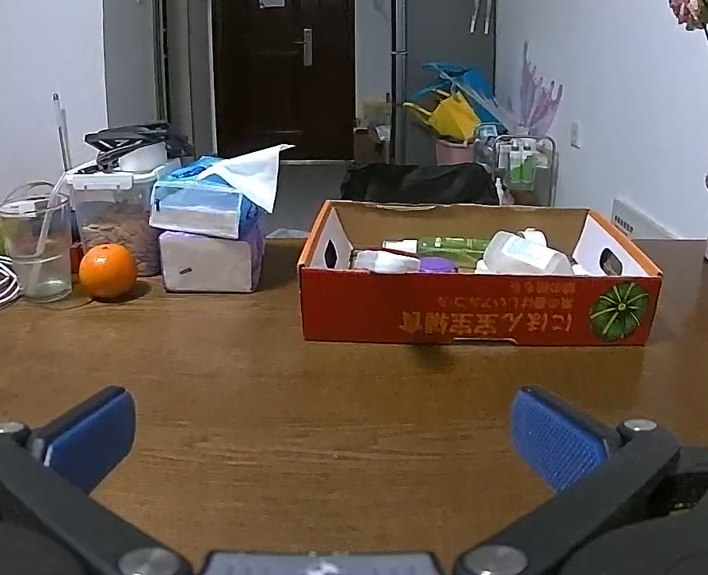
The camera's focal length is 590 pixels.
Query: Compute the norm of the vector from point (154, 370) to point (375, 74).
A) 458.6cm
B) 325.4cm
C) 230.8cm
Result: A
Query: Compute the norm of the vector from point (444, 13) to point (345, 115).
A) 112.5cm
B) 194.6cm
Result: B
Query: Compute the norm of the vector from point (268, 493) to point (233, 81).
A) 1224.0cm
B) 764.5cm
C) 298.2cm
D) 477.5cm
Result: D
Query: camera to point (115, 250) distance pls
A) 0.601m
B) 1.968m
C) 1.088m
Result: A
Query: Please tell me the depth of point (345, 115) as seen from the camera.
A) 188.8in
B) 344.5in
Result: A
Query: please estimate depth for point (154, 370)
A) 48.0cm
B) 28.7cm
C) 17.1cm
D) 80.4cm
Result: A
